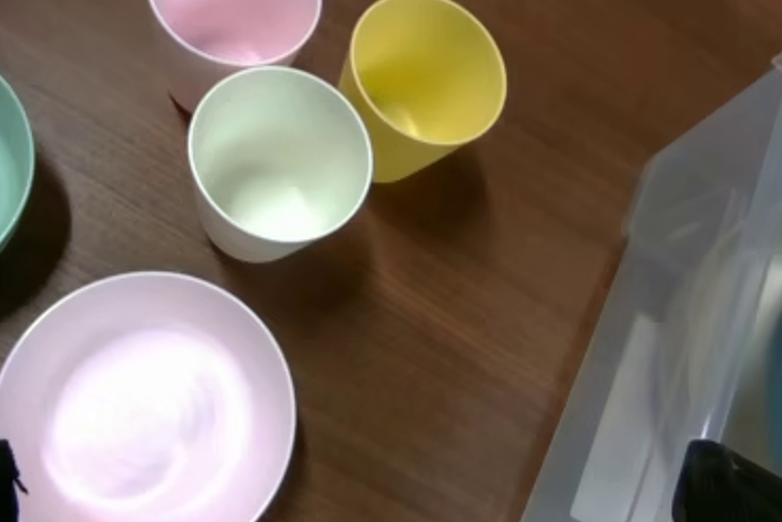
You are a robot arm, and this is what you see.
Operator: What lateral direction should the gripper take to approach the yellow plastic cup?
Robot: right
Operator: Does moving the gripper forward 50 centimeters result in the fingertips stopping short of the yellow plastic cup?
Robot: No
